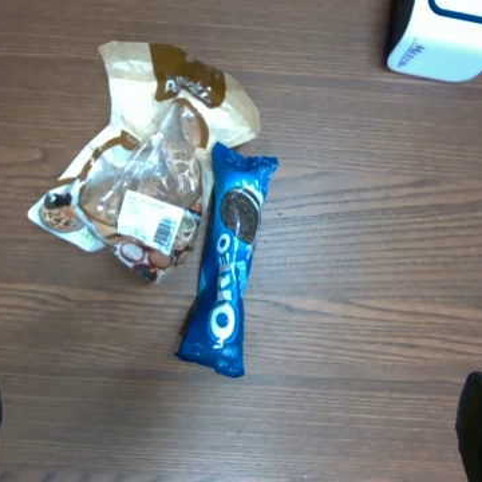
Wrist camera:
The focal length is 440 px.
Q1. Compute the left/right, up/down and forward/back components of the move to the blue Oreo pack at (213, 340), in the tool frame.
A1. 0.8 cm left; 15.9 cm down; 21.6 cm forward

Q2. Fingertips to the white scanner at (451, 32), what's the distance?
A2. 39.8 cm

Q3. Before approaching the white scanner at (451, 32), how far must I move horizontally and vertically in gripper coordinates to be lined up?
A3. 19.6 cm right; 7.1 cm up

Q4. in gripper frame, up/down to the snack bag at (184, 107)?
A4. 1.2 cm up

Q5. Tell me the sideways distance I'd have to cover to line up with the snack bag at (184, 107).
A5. 3.3 cm left

